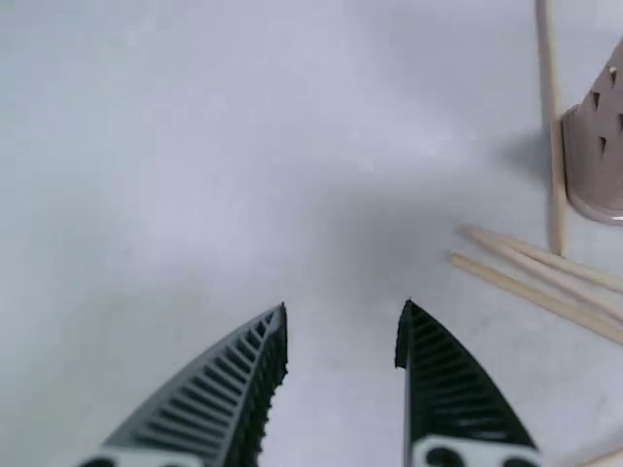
Work out how far the spot at pixel x=74, y=128 is from the spot at pixel x=596, y=187. (in cm) 23.8
what depth is the spot at pixel x=302, y=313 at
(in cm) 18.7
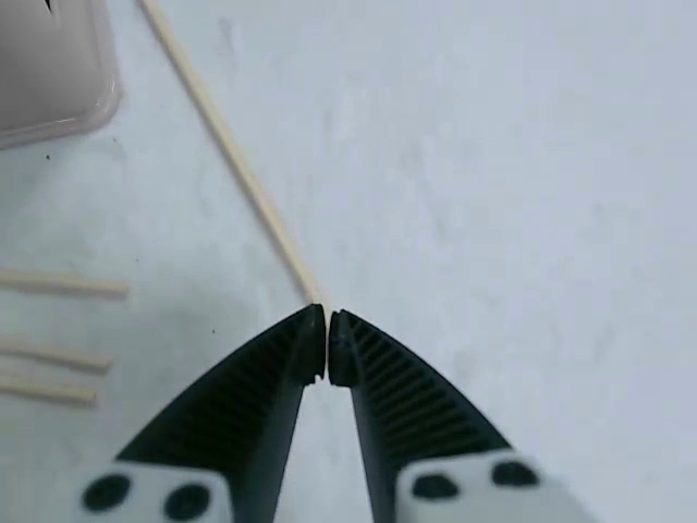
Work out how far the spot at pixel x=333, y=485 is from the spot at pixel x=244, y=386. (in cm) 10.9
what depth is the spot at pixel x=240, y=300 at
(in cm) 20.2
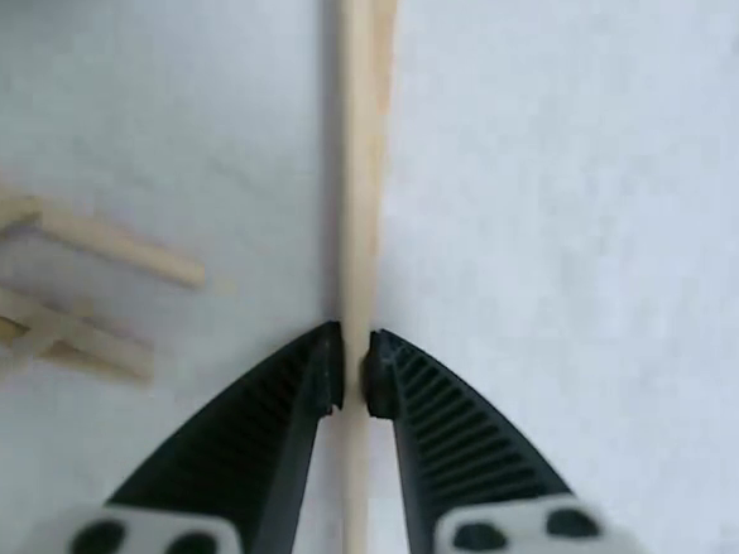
Work out how far the spot at pixel x=709, y=8 is from the spot at pixel x=183, y=481. (in cm) 11.6
what depth is the spot at pixel x=233, y=442 at
(in cm) 9.5
